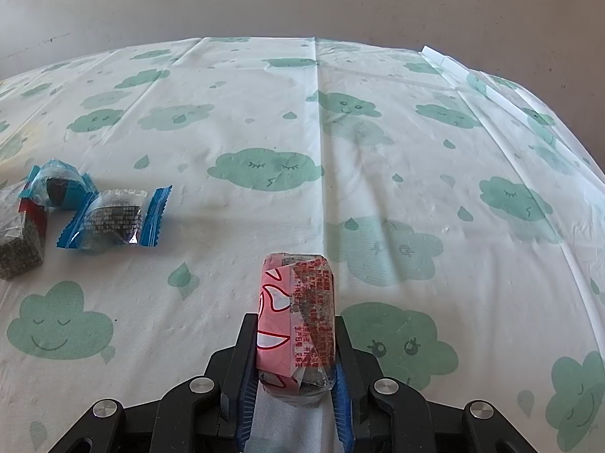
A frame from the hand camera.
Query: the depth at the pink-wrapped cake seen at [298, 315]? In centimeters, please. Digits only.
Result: 10.3
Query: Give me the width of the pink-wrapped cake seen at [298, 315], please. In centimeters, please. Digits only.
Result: 2.5
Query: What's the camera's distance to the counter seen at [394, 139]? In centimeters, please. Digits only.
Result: 23.2
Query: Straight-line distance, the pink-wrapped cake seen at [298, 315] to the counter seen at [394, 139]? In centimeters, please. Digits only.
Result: 18.3
